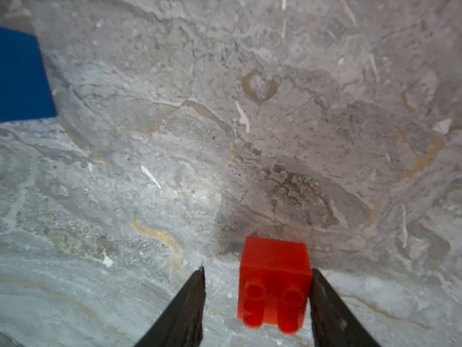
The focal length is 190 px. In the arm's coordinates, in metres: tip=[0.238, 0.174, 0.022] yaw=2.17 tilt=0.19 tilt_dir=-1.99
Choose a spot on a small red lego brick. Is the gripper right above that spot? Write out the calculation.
Small red lego brick: pixel (275, 282)
Going straight down, the gripper lands at: (258, 281)
Offset right in the image: about 0.008 m
Offset up in the image: about 0.008 m
Image right, in the arm's axes = (cos(yaw), sin(yaw)) = (cos(2.17), sin(2.17)) = (-0.564, 0.826)
Image up, in the arm's axes = (-sin(yaw), cos(yaw)) = (-0.826, -0.564)
Move = offset right * image right + offset up * image up = 0.008 * (-0.564, 0.826) + 0.008 * (-0.826, -0.564) = (-0.011, 0.002) m
Goal = tip + move = (0.238, 0.174) + (-0.011, 0.002) = (0.227, 0.176) m
Length of the move = sqrt((-0.011)^2 + 0.002^2) = 0.011 m
Lined up (within 0.02 m)? 0.011 < 0.02, so yes
